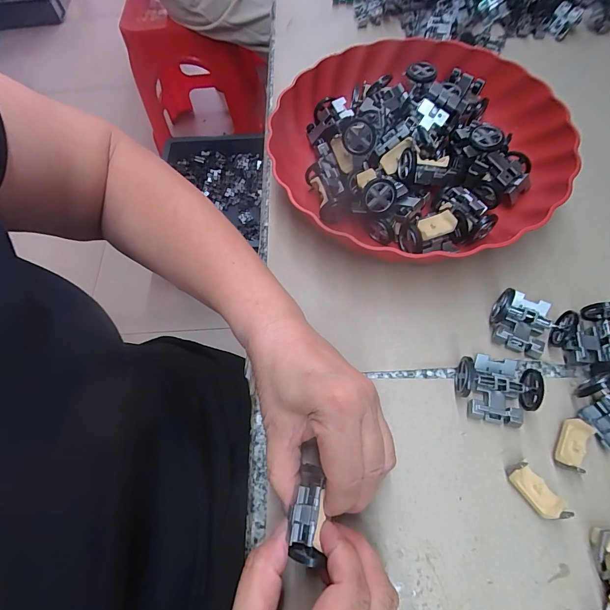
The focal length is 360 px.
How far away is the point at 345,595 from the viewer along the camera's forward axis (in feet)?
0.53

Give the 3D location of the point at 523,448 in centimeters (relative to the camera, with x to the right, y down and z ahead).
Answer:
(14.6, 9.6, 23.8)

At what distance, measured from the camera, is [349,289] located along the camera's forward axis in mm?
294

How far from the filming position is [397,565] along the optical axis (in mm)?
213

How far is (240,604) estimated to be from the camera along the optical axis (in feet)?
0.58

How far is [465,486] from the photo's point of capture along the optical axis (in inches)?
9.09

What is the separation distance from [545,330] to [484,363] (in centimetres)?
5.2

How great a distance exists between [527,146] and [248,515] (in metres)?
0.38

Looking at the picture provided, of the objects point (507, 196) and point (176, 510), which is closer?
point (176, 510)

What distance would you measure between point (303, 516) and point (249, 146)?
1.14 metres

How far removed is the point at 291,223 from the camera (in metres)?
0.33

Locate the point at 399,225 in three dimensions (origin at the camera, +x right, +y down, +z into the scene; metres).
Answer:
(0.077, -0.066, 0.294)

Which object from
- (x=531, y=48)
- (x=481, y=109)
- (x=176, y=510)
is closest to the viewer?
(x=176, y=510)

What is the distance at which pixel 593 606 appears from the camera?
0.661 ft

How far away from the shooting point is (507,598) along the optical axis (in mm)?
206

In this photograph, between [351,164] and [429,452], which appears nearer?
[429,452]

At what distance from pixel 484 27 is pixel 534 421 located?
1.476 feet

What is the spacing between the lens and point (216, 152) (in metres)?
1.16

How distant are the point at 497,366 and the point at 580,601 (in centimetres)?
13.7

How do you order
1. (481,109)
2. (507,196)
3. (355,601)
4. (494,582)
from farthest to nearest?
1. (481,109)
2. (507,196)
3. (494,582)
4. (355,601)

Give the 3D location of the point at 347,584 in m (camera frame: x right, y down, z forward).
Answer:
(0.020, 0.129, 0.165)

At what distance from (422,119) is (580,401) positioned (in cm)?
25.6

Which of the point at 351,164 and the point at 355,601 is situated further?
the point at 351,164
